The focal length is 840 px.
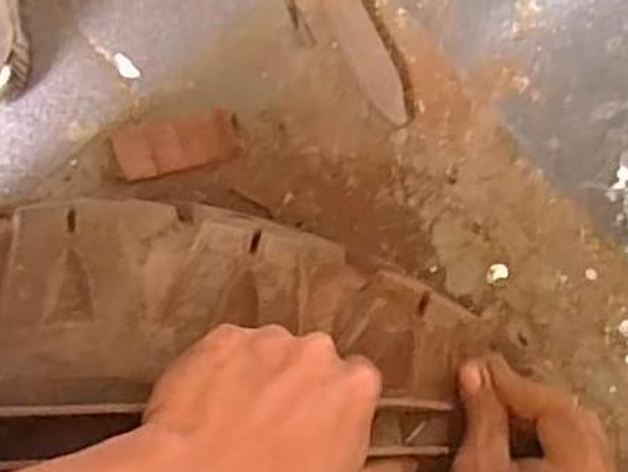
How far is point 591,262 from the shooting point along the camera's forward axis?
67.6cm

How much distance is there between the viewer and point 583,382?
668mm

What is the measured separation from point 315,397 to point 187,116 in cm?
34.6

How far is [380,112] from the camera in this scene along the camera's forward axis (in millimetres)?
657

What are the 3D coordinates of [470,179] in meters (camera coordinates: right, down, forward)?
(0.124, -0.045, 0.672)

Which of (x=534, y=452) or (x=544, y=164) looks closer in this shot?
(x=534, y=452)

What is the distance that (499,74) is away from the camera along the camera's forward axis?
67.9 centimetres

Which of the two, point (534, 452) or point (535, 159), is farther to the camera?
point (535, 159)

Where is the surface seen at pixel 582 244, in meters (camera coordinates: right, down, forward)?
(0.214, 0.007, 0.675)

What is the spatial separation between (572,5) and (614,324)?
0.261 metres

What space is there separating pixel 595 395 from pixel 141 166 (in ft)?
1.306

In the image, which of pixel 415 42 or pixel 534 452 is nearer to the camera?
pixel 534 452

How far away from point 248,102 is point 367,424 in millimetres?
351

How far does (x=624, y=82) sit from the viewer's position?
68.8 centimetres

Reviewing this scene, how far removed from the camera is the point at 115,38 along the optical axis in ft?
2.112

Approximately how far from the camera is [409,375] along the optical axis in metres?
0.456

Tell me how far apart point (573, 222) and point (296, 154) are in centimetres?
22.7

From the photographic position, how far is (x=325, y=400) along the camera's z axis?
14.17 inches

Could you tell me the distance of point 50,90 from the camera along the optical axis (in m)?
0.633

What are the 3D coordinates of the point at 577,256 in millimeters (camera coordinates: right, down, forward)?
(211, 16, 675)

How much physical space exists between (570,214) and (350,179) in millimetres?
179
